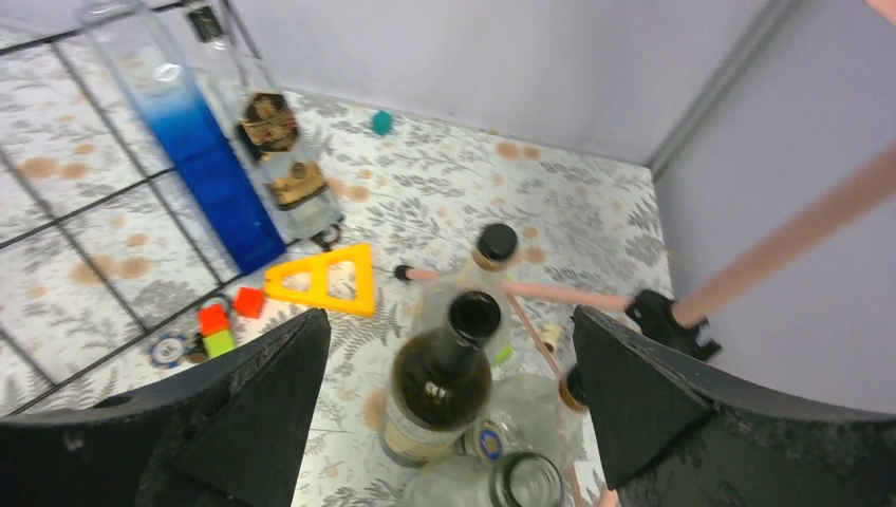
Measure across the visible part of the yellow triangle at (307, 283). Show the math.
Actual span: about 12.4 cm
Endpoints: (263, 286), (372, 280)
Span in the image = sqrt((372 - 263)^2 + (286 - 280)^2) = 109 px
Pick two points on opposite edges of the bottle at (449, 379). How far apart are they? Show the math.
Actual span: about 7.1 cm
Endpoints: (391, 370), (491, 386)
Span in the image = sqrt((491 - 391)^2 + (386 - 370)^2) = 101 px
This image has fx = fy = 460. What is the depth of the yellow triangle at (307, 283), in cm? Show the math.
Depth = focal length * actual span / span in the image = 460 * 12.4 / 109 = 52.3 cm
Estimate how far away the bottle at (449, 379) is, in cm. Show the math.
Depth = focal length * actual span / span in the image = 460 * 7.1 / 101 = 32.3 cm
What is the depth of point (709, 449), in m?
0.070
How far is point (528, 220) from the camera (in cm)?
67.0
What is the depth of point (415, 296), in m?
0.571
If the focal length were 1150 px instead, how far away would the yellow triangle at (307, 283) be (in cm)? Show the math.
Depth = focal length * actual span / span in the image = 1150 * 12.4 / 109 = 130.8 cm
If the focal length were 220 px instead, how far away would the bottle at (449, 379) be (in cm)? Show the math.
Depth = focal length * actual span / span in the image = 220 * 7.1 / 101 = 15.5 cm
